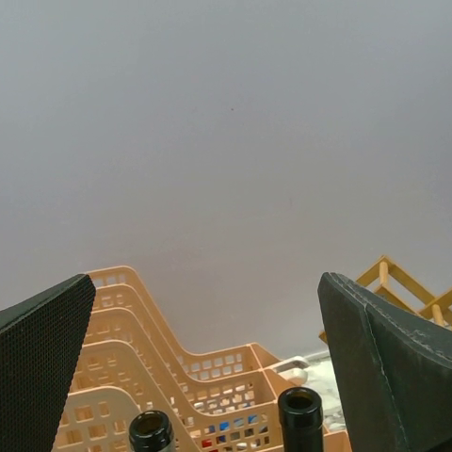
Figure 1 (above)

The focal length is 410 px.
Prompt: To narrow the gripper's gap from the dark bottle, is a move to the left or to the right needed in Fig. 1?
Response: right

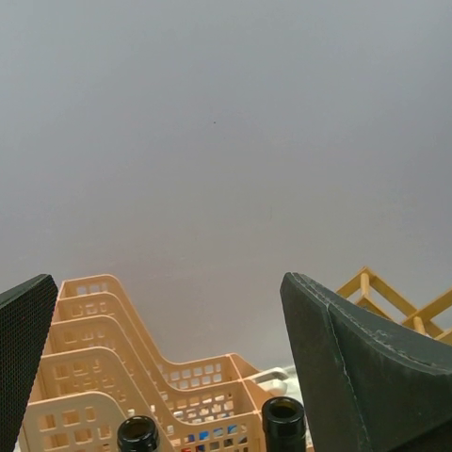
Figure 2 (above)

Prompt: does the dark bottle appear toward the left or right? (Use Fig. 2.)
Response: left

